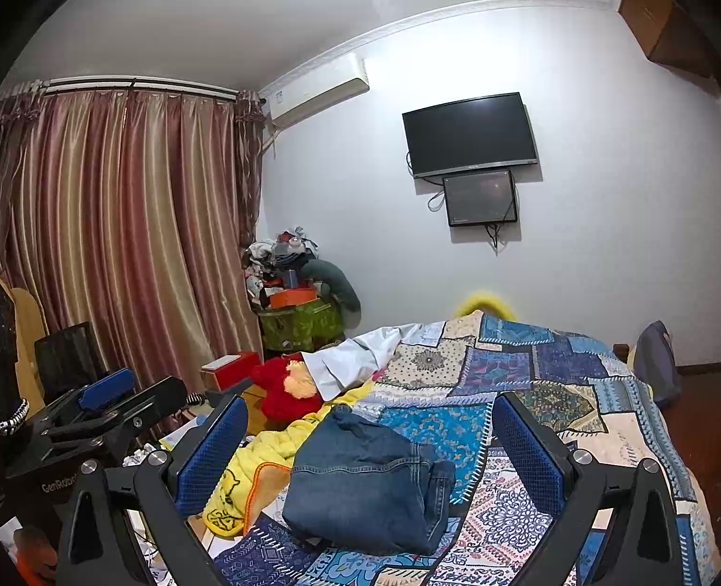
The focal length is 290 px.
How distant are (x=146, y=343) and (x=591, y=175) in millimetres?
2726

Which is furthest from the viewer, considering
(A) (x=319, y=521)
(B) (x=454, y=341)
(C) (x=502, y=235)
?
(C) (x=502, y=235)

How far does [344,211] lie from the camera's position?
6.528ft

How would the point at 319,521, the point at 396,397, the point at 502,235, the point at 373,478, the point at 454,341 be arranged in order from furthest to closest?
the point at 502,235, the point at 454,341, the point at 396,397, the point at 373,478, the point at 319,521

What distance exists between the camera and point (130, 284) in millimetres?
1330

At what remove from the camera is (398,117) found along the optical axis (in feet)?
5.34

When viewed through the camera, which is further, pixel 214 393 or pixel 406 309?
pixel 406 309

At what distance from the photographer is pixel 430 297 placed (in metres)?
1.81

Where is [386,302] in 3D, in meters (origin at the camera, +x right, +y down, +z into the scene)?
(0.176, 0.066, 1.981)

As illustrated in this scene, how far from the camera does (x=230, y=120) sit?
1.96 meters

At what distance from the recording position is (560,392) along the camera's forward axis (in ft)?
1.61

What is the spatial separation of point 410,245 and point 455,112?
0.90 meters

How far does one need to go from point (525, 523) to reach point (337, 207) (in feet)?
6.65

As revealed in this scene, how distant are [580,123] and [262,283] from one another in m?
2.37

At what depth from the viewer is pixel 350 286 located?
6.564ft

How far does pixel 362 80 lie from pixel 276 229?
1387 millimetres

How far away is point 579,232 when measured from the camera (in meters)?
1.24

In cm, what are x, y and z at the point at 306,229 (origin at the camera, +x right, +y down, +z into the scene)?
(-42.4, -49.9, 219.6)

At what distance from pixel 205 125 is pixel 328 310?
1.80 metres

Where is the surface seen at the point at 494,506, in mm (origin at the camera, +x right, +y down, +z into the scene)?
(194, 308, 303)

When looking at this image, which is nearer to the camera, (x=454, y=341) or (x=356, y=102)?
(x=454, y=341)

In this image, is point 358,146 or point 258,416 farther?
point 358,146

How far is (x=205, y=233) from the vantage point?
5.962 ft
